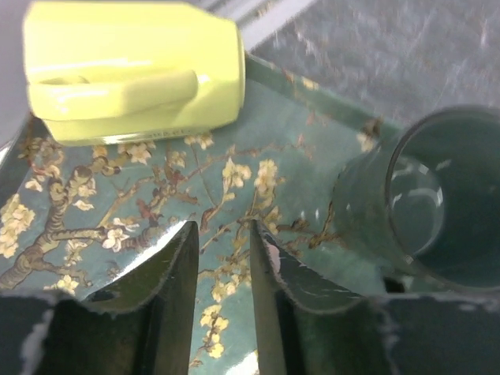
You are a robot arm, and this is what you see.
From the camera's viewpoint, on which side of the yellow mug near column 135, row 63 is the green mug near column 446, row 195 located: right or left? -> Right
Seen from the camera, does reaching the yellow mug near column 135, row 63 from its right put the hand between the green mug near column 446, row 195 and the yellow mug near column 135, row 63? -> Yes
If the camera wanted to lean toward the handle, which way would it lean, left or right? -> Left
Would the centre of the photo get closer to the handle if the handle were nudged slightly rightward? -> Yes
